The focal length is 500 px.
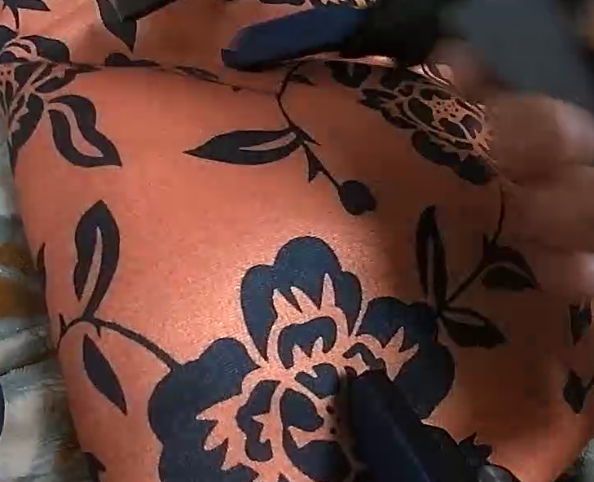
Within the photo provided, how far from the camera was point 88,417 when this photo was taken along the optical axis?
101 millimetres

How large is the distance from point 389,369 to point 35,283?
0.114m

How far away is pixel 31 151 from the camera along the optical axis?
130 mm

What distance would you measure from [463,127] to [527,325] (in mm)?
78

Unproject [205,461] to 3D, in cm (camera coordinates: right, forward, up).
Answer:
(-1.6, 9.0, -4.3)

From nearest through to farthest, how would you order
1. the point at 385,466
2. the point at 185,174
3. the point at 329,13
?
the point at 385,466, the point at 185,174, the point at 329,13

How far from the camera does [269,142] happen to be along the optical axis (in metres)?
0.134

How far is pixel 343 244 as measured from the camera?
123 mm

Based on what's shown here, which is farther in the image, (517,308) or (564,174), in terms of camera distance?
(517,308)

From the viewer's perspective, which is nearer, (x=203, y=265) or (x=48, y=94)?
(x=203, y=265)

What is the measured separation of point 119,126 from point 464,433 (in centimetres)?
11.8

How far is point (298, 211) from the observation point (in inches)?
4.82

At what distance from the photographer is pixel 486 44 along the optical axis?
0.097 metres

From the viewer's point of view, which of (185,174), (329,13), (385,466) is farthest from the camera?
(329,13)

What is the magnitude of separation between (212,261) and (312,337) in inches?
1.10

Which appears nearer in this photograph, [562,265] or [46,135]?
[562,265]

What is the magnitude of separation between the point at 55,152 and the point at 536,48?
0.405ft

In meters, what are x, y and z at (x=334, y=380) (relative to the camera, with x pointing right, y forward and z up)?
(0.009, 0.107, -0.030)

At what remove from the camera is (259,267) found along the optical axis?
0.367 feet

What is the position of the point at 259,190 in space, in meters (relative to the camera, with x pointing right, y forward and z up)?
(-0.009, 0.122, 0.012)

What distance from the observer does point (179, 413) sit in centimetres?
9.4

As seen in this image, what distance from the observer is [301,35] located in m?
0.175

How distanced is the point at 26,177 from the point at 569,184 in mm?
140
